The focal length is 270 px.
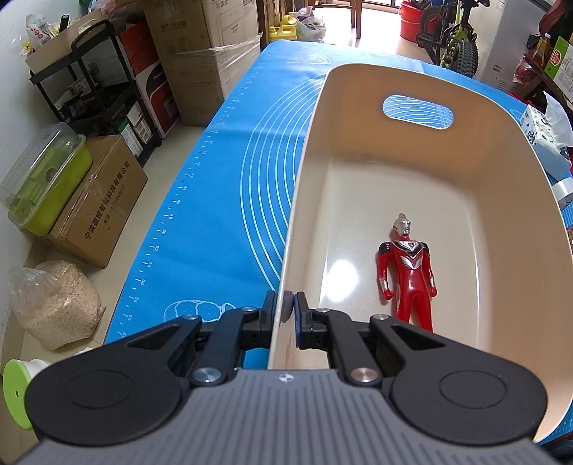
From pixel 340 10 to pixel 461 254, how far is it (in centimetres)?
249.0

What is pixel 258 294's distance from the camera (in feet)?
0.760

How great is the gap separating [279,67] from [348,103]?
26.4cm

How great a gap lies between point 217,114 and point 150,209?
1.997ft

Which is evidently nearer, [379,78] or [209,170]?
[379,78]

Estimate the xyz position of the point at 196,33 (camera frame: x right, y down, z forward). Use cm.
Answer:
(-29.1, -64.2, 64.3)

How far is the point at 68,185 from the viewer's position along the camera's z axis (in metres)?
0.573

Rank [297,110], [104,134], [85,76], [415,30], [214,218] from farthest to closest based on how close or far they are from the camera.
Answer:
[415,30] > [104,134] > [85,76] > [297,110] > [214,218]

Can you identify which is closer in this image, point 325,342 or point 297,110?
point 325,342

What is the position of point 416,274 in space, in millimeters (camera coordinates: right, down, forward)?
(109, 34, 206)

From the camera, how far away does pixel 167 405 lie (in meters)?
0.046

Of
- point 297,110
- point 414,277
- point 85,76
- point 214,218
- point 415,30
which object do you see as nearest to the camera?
point 414,277

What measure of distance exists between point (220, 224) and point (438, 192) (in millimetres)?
246

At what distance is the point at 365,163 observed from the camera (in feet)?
0.958

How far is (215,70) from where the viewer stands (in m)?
0.771

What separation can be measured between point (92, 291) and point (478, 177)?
941 millimetres

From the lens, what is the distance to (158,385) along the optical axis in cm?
5.0

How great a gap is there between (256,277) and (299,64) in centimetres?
40.2

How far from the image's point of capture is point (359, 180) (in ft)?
0.932

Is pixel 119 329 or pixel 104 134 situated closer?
pixel 119 329

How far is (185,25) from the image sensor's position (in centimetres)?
61.4

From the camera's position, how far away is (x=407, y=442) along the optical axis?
3.7 centimetres

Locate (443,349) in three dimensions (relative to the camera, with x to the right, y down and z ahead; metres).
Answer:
(0.046, 0.034, 0.064)
